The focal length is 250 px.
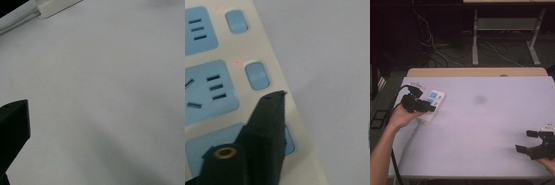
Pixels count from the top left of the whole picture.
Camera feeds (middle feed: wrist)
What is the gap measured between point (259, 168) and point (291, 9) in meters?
0.17

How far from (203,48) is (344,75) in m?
0.11

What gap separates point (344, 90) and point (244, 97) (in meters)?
0.08

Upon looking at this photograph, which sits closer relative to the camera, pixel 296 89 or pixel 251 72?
pixel 251 72

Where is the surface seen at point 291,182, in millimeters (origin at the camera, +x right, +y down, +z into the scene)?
(8, 51, 139)

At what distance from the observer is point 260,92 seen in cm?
15.2

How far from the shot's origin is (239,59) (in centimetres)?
15.8

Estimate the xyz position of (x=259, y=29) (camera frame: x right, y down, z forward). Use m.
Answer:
(-0.011, -0.042, 0.168)

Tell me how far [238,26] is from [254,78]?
0.04m

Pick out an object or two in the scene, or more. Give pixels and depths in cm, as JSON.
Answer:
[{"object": "strip", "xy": [206, 72], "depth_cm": 15.3}]

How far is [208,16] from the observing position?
16.7 centimetres

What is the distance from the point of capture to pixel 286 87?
0.15m

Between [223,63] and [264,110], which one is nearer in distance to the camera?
[264,110]

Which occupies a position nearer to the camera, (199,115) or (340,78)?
(199,115)

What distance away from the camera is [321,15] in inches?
8.37

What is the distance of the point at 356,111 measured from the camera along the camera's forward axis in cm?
18.6

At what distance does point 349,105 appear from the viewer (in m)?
0.19

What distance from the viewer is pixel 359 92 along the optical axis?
7.53 inches
